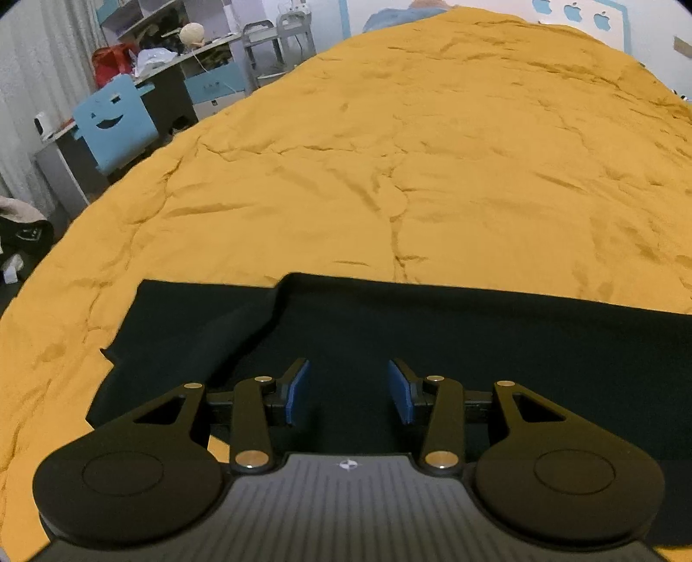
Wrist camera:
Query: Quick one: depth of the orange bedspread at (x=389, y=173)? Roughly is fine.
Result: The orange bedspread at (x=389, y=173) sits about 16 inches away.
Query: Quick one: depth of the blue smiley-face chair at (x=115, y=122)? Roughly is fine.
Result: The blue smiley-face chair at (x=115, y=122) sits about 46 inches away.
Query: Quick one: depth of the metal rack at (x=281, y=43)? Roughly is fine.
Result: The metal rack at (x=281, y=43) sits about 51 inches away.
